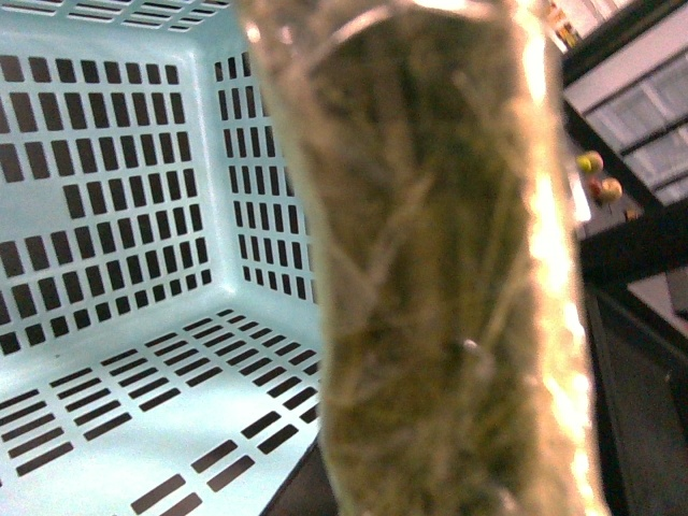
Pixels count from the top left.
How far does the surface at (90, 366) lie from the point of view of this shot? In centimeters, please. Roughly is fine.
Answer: That's 29cm.
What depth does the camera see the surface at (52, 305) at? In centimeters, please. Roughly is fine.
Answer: Roughly 27cm.
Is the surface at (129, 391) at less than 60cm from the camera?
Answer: Yes.
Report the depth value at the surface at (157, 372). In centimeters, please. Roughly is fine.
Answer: The camera is 28cm from the surface at (157, 372).
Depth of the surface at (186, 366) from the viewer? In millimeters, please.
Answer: It's about 292mm away.
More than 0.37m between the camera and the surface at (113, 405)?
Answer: No.
